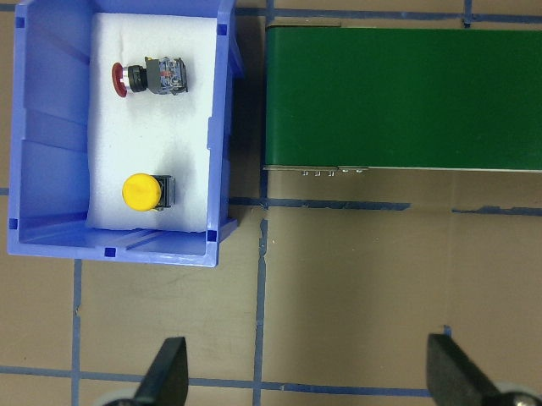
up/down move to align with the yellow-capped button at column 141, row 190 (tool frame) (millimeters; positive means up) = 45
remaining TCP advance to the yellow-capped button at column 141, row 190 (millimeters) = 235
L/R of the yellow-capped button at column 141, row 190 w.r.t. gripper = left
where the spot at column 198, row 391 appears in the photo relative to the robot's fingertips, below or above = below
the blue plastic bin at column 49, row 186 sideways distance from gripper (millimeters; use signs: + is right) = -247
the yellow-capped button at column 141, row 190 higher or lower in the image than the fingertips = higher
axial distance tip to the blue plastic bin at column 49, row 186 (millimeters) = 253
